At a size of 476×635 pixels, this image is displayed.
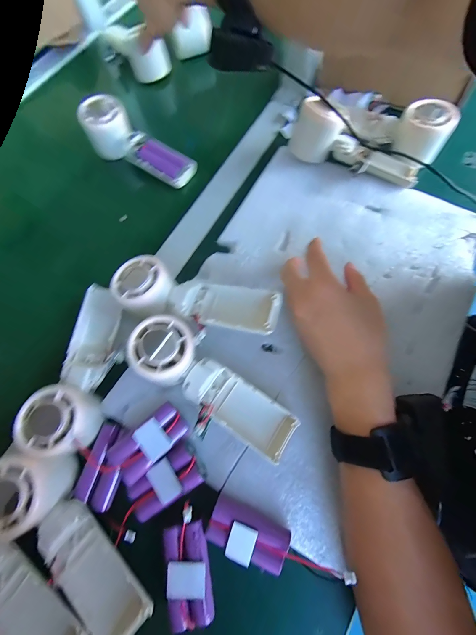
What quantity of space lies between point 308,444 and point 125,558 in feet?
0.584

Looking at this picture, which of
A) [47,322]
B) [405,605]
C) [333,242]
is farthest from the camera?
[47,322]

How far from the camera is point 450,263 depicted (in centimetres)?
29.8

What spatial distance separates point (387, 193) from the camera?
0.337m

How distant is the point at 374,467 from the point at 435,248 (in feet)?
0.831

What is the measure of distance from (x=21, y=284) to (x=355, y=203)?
0.959m

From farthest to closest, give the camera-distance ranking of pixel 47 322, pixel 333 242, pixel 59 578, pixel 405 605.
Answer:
pixel 47 322, pixel 333 242, pixel 59 578, pixel 405 605

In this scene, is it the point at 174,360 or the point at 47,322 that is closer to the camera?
the point at 174,360

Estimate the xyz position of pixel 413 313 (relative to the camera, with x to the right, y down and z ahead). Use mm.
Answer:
(186, -4, 283)

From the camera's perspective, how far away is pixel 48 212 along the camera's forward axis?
2.762 feet

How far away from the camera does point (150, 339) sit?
0.759ft

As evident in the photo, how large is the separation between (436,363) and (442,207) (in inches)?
8.00

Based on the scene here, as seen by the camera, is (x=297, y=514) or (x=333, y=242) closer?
(x=297, y=514)

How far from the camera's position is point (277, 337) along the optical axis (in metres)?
0.282

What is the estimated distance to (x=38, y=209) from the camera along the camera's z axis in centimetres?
82.6

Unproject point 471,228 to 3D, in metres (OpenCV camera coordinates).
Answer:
(0.278, -0.106, 0.319)

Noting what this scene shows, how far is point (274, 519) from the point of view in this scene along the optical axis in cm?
22.7

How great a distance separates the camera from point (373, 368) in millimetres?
214

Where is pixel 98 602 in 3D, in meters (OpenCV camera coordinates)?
(-0.108, 0.220, 0.206)

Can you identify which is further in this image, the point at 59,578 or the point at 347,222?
the point at 347,222

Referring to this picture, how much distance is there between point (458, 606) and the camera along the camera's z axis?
175mm

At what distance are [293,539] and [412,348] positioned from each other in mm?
207

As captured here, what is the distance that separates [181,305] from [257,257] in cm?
11.1
